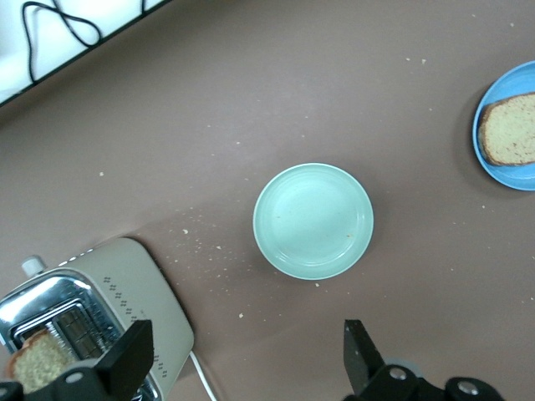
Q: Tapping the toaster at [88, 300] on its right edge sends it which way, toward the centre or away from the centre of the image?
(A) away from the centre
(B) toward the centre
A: (A)
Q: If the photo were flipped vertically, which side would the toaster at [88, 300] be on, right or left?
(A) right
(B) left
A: (B)
